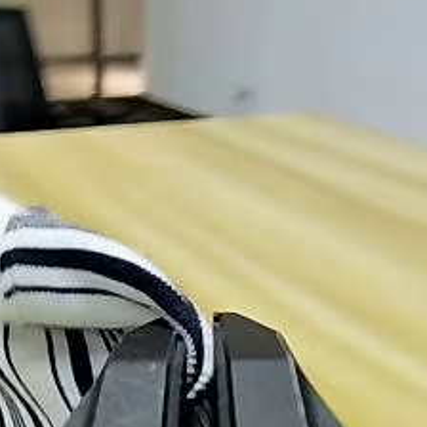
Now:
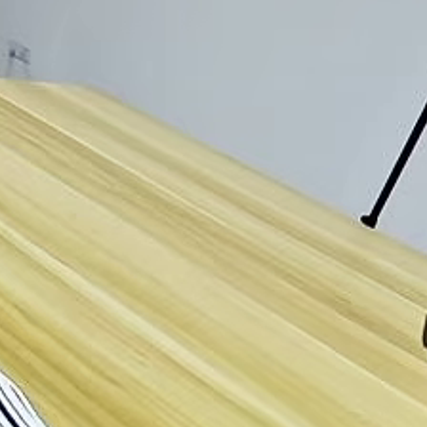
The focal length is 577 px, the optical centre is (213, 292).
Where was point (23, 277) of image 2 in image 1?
[244, 297]
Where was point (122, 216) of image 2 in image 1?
[337, 232]
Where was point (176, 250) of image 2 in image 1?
[393, 262]
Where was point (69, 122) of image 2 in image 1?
[285, 150]
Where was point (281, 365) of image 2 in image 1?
out of view
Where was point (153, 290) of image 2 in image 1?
[369, 303]
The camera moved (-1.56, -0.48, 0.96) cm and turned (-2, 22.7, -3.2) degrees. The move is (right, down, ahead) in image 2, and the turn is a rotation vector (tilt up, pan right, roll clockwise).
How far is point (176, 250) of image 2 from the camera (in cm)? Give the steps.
Same point in image 1: (393, 262)
Lens distortion: small
With the camera's turn undone = (393, 262) rotated by (2, -22.7, 3.2) degrees = (161, 247)
Shift in x = 161 − 176 = -15 px
Pixels from centre = 161 − 213 = -52 px
Depth = (focal length × move right − pixels from centre × move ahead) ÷ shift = (577 × (-1.56) − (-52) × 0.96) ÷ (-15) = (-900.12 − (-49.92)) ÷ (-15) = -850.2 ÷ (-15) = 56.7 cm
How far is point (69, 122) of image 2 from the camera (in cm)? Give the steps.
Same point in image 1: (285, 150)
Lens distortion: small
With the camera's turn undone = (285, 150) rotated by (2, -22.7, 3.2) degrees = (61, 122)
Shift in x = 61 − 69 = -8 px, too small to triangulate
Depth ≈ 80.3 cm
